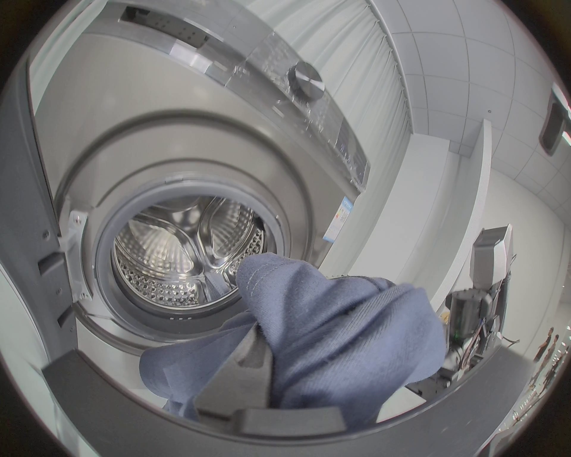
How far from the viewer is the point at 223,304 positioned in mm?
342

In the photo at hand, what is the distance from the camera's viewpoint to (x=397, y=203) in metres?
2.05

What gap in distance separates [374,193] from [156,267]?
2.15m

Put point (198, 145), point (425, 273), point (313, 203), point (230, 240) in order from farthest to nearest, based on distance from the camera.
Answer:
point (425, 273) → point (230, 240) → point (313, 203) → point (198, 145)

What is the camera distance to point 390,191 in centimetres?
213.6

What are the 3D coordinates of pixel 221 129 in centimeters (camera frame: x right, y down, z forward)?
(-7.3, -11.3, 15.3)

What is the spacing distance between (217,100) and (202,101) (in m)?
0.02

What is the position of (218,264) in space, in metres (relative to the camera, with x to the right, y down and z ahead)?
(-0.259, 0.145, 0.566)

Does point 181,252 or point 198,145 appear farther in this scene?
point 181,252

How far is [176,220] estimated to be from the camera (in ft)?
1.35

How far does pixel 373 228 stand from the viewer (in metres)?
2.26

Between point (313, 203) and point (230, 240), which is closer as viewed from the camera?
point (313, 203)

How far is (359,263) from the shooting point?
90.67 inches

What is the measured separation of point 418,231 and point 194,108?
267.2 cm

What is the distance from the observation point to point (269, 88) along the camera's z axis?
0.485ft

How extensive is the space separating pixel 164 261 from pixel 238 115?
48.9 cm

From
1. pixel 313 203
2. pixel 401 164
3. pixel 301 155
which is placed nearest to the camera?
pixel 301 155

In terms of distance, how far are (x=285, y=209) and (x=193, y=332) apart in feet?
1.03

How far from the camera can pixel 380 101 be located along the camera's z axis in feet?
3.80

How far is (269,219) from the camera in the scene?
0.810 ft

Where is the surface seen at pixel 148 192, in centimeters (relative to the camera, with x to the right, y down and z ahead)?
(-14.8, -3.8, 13.1)

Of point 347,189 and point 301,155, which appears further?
point 347,189

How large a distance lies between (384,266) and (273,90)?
100.59 inches
